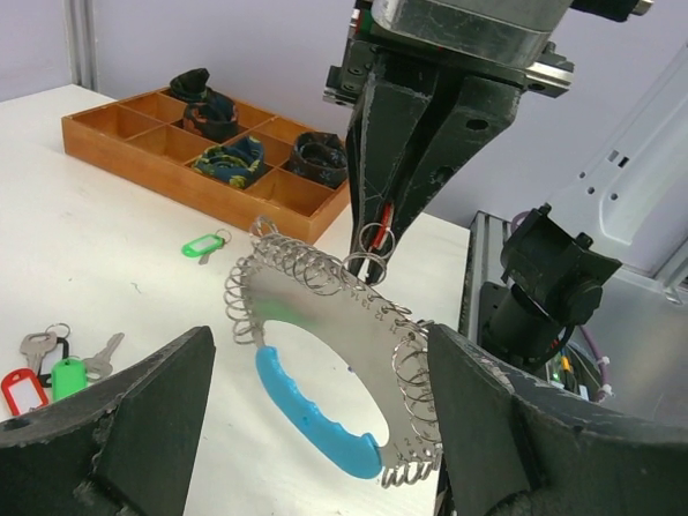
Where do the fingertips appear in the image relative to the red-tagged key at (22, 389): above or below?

Above.

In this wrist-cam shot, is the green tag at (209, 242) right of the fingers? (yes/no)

No.

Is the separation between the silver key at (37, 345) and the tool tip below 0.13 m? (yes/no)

No.

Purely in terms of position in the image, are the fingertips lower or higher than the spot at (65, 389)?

Higher.

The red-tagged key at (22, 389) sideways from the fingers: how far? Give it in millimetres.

left: 210

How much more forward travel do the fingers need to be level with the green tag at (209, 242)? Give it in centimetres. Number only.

26.7

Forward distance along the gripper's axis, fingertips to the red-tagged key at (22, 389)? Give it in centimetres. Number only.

6.0

